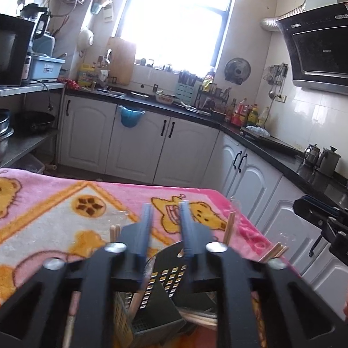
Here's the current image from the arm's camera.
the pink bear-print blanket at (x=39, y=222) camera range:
35.3 cm
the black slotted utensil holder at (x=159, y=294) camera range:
22.3 cm
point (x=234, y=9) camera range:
158.3 cm
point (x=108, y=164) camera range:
155.4 cm
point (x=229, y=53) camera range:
178.7 cm
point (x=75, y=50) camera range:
132.8 cm
